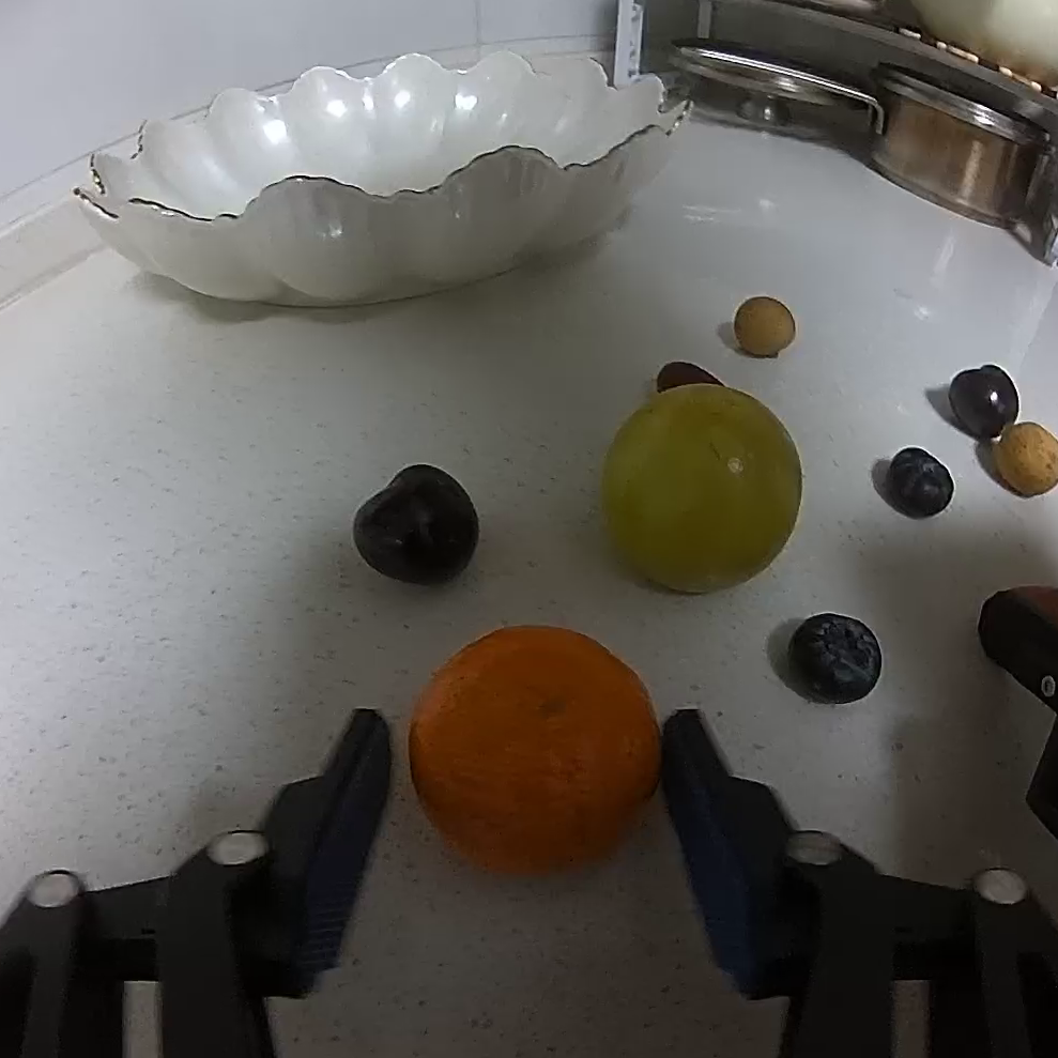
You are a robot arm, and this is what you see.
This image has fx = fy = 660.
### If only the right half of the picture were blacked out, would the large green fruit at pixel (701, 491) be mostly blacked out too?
Yes

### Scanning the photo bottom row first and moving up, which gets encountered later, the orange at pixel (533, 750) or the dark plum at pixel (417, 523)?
The dark plum

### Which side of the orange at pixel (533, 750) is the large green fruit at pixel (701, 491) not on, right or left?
Left

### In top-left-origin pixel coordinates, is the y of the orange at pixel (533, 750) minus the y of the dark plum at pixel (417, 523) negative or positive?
Positive

